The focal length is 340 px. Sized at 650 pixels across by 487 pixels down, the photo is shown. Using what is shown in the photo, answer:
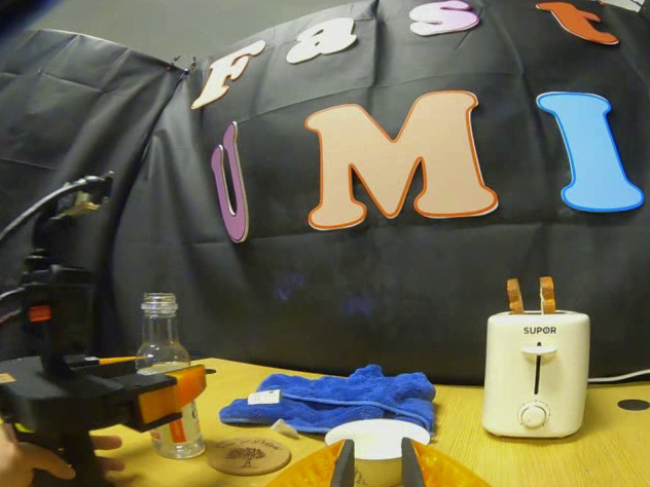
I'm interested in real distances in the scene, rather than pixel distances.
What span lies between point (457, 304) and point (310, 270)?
318 mm

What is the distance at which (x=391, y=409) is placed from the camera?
1.131ft

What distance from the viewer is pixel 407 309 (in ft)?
1.95

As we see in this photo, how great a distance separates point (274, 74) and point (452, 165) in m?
0.67

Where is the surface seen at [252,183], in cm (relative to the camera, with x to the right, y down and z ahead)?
(-18.6, -17.7, 81.6)

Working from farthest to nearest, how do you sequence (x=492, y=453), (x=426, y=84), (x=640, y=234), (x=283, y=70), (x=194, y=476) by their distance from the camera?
(x=283, y=70) → (x=426, y=84) → (x=640, y=234) → (x=492, y=453) → (x=194, y=476)

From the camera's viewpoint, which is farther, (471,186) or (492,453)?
(471,186)

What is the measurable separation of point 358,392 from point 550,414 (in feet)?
0.80

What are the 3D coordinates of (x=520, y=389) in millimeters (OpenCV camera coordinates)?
(214, 178, 279)

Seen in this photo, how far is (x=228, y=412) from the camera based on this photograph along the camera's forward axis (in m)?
0.39

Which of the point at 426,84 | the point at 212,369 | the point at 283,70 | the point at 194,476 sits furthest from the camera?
the point at 283,70

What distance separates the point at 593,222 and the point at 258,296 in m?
0.74

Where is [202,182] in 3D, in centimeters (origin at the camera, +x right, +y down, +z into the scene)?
(-37.4, -22.0, 93.8)

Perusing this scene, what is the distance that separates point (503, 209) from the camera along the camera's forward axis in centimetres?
52.1

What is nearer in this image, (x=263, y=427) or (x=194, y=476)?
(x=194, y=476)

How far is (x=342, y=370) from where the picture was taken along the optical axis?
26.01 inches

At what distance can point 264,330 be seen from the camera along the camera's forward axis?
76.1cm

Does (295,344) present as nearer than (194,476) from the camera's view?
No

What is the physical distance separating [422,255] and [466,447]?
15.33 inches

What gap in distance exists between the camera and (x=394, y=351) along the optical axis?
0.60 metres

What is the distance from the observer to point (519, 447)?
251 millimetres

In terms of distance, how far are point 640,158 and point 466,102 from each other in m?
0.37

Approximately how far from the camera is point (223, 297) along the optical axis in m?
0.83
